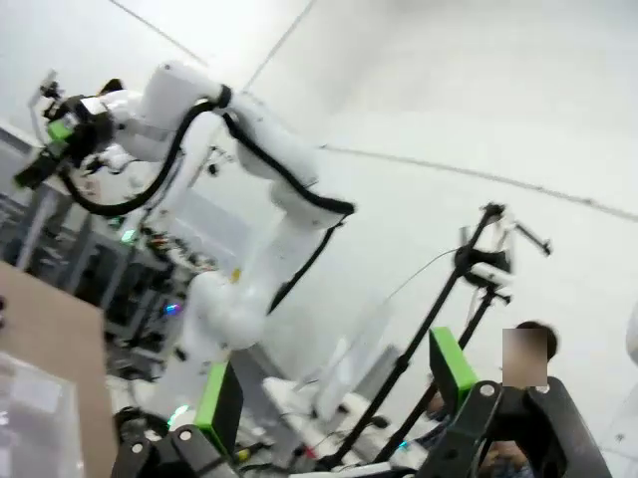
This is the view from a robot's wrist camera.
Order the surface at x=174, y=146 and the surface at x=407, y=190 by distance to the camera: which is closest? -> The surface at x=174, y=146
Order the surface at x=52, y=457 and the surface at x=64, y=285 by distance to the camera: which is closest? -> The surface at x=52, y=457
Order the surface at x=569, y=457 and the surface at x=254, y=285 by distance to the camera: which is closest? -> The surface at x=569, y=457
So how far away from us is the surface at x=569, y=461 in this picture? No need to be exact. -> Around 63 mm
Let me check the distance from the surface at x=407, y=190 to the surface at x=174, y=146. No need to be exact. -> Around 3079 mm
